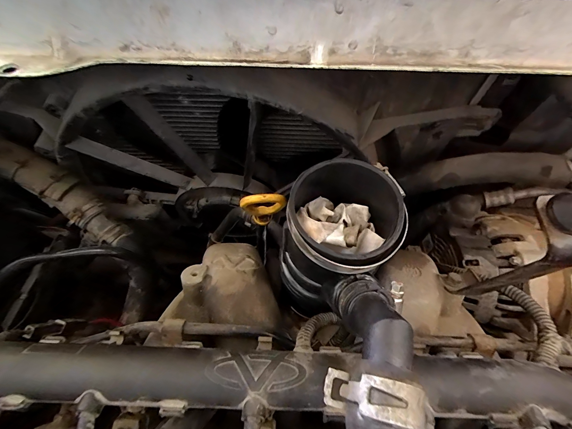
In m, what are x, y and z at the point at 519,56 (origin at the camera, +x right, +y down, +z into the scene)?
(0.156, -0.106, 0.184)

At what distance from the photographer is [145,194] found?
422 millimetres

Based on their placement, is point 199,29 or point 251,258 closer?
point 199,29

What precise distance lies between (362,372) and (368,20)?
0.196 metres

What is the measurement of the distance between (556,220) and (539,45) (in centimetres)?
12.2

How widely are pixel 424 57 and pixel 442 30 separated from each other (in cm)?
1.7

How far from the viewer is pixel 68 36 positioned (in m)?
0.181

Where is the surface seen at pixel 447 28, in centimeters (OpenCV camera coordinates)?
(10.2, -11.7, 17.4)

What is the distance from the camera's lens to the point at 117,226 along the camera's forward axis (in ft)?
1.197

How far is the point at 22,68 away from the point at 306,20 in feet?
0.630

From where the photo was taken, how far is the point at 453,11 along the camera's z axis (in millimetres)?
167

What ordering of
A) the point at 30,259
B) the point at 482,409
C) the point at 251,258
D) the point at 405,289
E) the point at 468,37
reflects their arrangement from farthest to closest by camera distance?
the point at 30,259 → the point at 251,258 → the point at 405,289 → the point at 468,37 → the point at 482,409

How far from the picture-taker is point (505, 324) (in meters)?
0.271

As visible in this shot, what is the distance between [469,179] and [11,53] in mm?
411

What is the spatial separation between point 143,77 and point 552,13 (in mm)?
307

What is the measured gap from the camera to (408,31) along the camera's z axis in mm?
176

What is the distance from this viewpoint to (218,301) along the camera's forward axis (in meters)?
0.228

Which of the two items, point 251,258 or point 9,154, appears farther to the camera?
point 9,154

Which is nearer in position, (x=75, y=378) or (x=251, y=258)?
(x=75, y=378)

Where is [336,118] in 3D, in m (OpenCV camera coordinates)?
(0.054, -0.103, 0.295)

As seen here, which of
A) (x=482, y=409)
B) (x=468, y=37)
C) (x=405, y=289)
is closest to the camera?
(x=482, y=409)

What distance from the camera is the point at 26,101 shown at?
0.315 m

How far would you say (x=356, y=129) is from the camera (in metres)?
0.319
